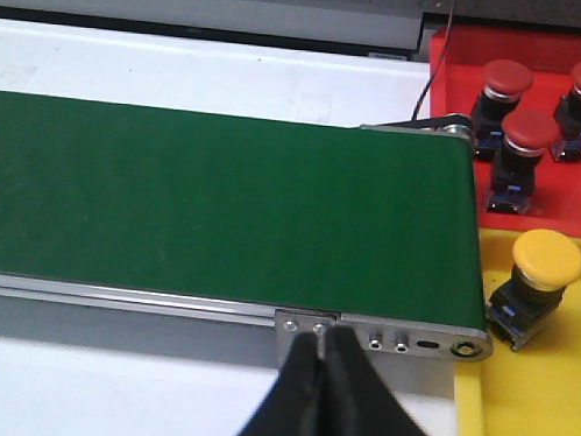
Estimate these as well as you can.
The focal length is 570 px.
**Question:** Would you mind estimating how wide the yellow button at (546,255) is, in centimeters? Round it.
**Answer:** 4 cm

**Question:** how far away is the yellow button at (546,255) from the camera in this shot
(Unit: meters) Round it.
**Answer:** 0.31 m

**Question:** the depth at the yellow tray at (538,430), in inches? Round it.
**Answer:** 13 in

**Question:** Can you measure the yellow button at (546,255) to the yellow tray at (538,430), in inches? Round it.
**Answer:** 4 in

